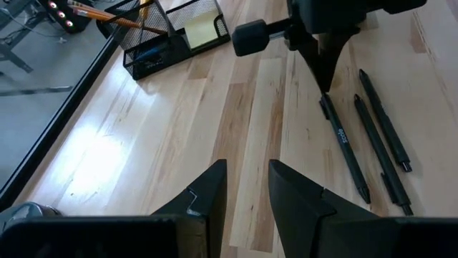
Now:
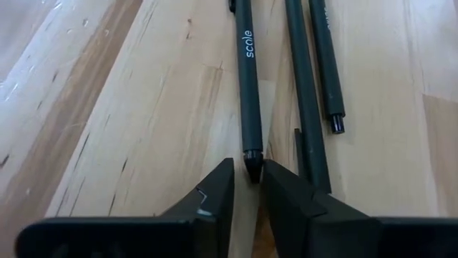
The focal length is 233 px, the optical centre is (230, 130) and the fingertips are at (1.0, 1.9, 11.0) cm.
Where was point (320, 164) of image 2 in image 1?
[400, 189]
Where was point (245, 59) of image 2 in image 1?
[343, 143]
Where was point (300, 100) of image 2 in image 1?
[378, 156]
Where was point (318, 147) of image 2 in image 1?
[396, 181]
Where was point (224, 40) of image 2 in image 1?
[327, 135]
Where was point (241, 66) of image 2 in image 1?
[341, 147]
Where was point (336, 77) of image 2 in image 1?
[398, 141]
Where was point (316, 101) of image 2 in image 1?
[389, 157]
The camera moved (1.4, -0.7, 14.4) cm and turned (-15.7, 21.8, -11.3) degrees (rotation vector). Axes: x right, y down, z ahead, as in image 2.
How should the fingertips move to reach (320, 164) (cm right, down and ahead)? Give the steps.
Match in image 1: (400, 189)
Lens distortion: small
Corrected for the turn = (400, 189) rotated by (15.7, -21.8, 11.3) degrees = (280, 138)
Parallax in x = 280 - 320 = -40 px
Pixels from centre = 280 - 230 = 50 px
Depth = (focal length * move right - pixels from centre * move ahead) / parallax = (233 * 1.4 - 50 * 14.4) / (-40) = (326.2 - 720) / (-40) = -393.8 / (-40) = 9.8 cm
Right of the camera = (x - centre x) * depth / focal length = (320 - 230) * 9.8 / 233 = 3.8 cm
Down from the camera = (y - centre y) * depth / focal length = (164 - 130) * 9.8 / 233 = 1.4 cm
From the fingertips = (right, down, depth) - fingertips = (3.8, 1.4, 9.8) - (1.0, 1.9, 11.0) = (2.8, -0.5, -1.2) cm
If I closed now, would that point be between the fingertips? maybe
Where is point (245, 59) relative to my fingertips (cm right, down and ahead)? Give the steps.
Match in image 1: (343, 143)
Lens distortion: small
Corrected for the turn = (343, 143) rotated by (15.7, -21.8, 11.3) degrees = (249, 92)
Parallax in y = 92 - 59 = 33 px
Pixels from centre = 92 - 130 = -38 px
Depth = (focal length * move down - pixels from centre * move ahead) / parallax = (233 * (-0.7) - (-38) * 14.4) / 33 = (-163.1 - (-547.2)) / 33 = 384.1 / 33 = 11.6 cm
Right of the camera = (x - centre x) * depth / focal length = (245 - 230) * 11.6 / 233 = 0.7 cm
Down from the camera = (y - centre y) * depth / focal length = (59 - 130) * 11.6 / 233 = -3.5 cm
From the fingertips = (right, down, depth) - fingertips = (0.7, -3.5, 11.6) - (1.0, 1.9, 11.0) = (-0.3, -5.4, 0.6) cm
If I closed now, would that point be between the fingertips? no
